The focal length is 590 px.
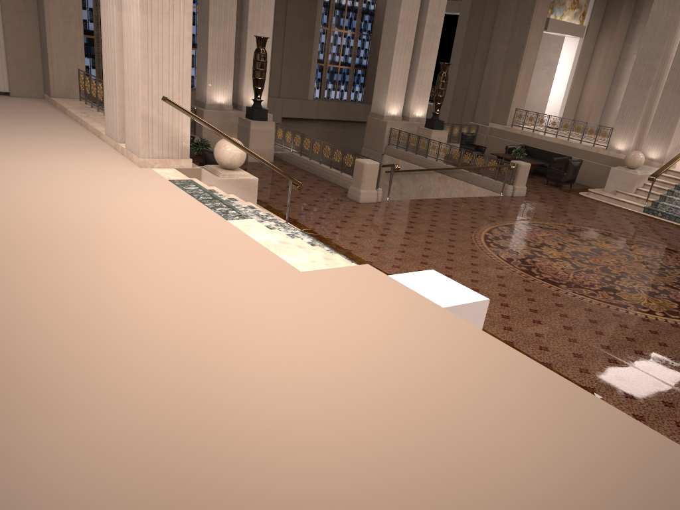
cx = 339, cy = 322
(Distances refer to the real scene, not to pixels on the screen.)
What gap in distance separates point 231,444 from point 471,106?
68.5ft

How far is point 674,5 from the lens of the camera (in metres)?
15.2

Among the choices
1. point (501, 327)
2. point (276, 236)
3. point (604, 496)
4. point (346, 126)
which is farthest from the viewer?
point (346, 126)

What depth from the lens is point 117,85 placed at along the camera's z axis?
8.43 metres

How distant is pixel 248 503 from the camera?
2591 mm

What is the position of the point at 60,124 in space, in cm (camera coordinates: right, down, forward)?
(-487, -344, 1019)

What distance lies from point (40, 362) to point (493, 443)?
263cm

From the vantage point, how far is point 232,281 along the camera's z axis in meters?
4.85

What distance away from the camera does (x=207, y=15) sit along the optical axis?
13.9 metres

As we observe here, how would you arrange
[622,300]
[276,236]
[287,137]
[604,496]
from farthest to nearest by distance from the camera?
1. [287,137]
2. [622,300]
3. [276,236]
4. [604,496]

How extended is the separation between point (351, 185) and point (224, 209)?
6.52 metres

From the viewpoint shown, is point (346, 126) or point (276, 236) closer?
point (276, 236)

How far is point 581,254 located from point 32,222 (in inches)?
352

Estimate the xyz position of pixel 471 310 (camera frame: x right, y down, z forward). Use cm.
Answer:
(125, -11, 560)

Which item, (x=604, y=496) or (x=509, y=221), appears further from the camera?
(x=509, y=221)

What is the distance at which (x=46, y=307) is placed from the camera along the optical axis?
401 centimetres

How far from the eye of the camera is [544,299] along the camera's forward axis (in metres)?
8.25

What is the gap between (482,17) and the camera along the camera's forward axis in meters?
20.3

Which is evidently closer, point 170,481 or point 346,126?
point 170,481

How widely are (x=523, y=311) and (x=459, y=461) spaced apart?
5077mm

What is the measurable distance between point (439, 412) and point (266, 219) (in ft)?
15.6

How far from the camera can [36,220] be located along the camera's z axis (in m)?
5.56

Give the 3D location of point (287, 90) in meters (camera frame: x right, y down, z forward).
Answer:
(-2.07, -9.10, 22.99)
